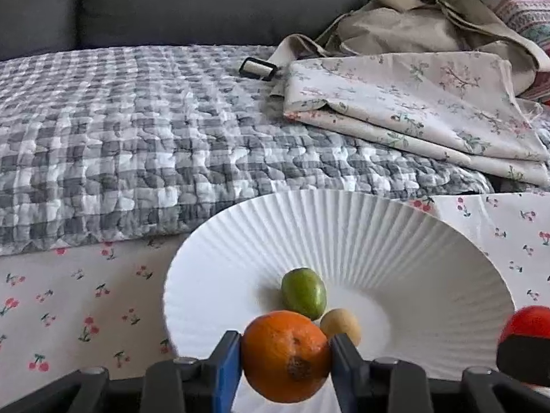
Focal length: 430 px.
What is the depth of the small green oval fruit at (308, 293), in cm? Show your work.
True size ≈ 2.8 cm
Edge pixels: (281, 293), (325, 293)
Apparent size = 325 - 281 = 44 px
Depth = focal length · true size / apparent size = 430 · 2.8 / 44 = 27.4 cm
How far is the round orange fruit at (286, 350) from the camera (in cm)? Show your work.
True size ≈ 3.1 cm
Edge pixels: (286, 310), (286, 402)
Apparent size = 402 - 310 = 92 px
Depth = focal length · true size / apparent size = 430 · 3.1 / 92 = 14.5 cm
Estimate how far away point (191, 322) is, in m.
0.23
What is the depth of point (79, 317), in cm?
26.2
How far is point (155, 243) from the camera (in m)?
0.33
